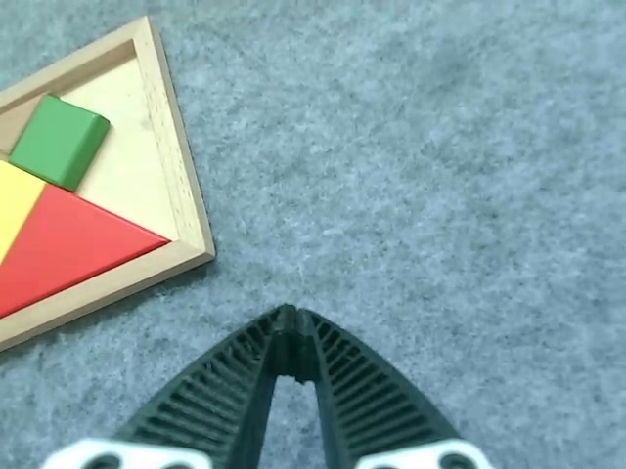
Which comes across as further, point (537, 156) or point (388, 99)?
point (388, 99)

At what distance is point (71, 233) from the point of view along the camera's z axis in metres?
0.176

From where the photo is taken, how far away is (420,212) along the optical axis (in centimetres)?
15.3

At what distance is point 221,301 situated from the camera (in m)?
0.163

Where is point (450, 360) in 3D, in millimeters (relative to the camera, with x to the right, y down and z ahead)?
(39, 39, 138)

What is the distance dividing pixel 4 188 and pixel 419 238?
17.8 cm

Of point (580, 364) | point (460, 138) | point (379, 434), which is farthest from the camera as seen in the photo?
point (460, 138)

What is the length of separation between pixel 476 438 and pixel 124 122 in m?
0.184

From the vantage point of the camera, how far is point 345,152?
0.546 feet

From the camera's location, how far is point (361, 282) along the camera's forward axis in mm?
151

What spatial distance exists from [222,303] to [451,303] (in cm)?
8.1

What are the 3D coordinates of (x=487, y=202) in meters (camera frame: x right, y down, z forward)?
(0.055, -0.011, 0.148)

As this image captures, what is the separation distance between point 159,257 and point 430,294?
0.322ft

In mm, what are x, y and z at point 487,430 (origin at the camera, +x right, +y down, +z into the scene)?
(48, 57, 130)

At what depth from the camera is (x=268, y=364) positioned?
0.107 metres

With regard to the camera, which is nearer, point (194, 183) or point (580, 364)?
point (580, 364)

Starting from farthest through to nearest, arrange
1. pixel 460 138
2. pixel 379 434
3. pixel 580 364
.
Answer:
1. pixel 460 138
2. pixel 580 364
3. pixel 379 434

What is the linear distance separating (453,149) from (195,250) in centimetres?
9.9

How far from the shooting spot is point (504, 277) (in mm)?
140

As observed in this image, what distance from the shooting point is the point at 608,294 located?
0.132m

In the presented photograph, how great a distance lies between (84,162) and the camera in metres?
0.192

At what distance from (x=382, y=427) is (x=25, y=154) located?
0.632ft

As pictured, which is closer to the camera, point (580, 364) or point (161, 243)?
point (580, 364)
